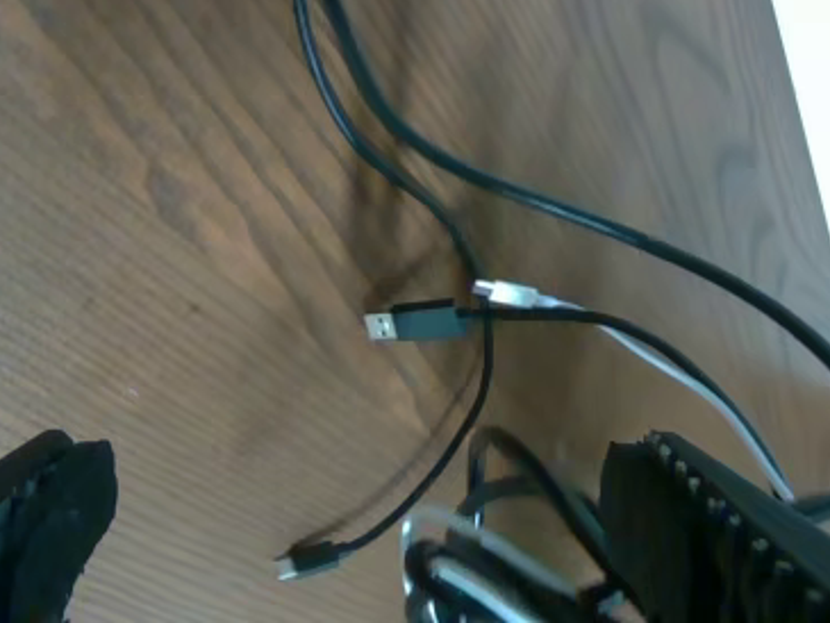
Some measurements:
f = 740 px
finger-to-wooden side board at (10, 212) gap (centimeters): 17
